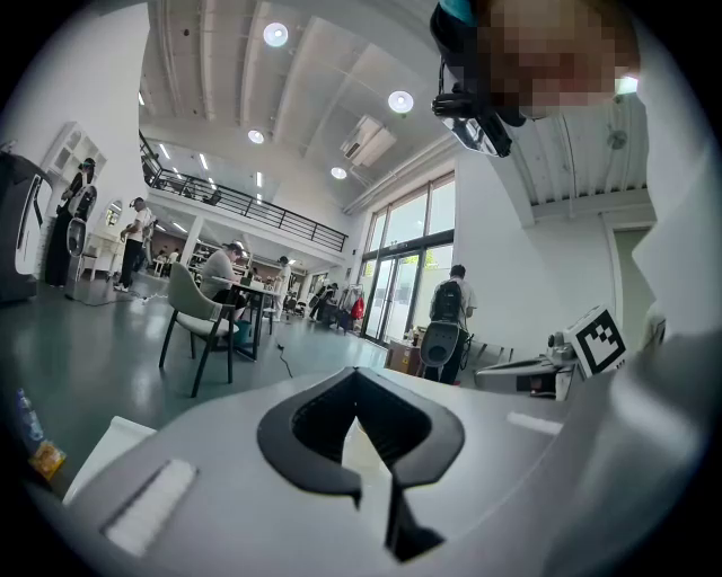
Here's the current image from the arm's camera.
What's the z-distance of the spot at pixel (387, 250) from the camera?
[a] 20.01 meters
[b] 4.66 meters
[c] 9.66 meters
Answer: b
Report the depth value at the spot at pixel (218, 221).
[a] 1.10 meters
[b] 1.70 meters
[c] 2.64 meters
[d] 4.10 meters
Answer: d
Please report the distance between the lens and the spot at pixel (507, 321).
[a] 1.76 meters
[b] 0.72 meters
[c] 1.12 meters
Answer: a
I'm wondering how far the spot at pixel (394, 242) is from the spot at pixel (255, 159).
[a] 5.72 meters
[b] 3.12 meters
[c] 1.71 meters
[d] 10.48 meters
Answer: a
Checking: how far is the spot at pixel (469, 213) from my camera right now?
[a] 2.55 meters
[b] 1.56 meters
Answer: a
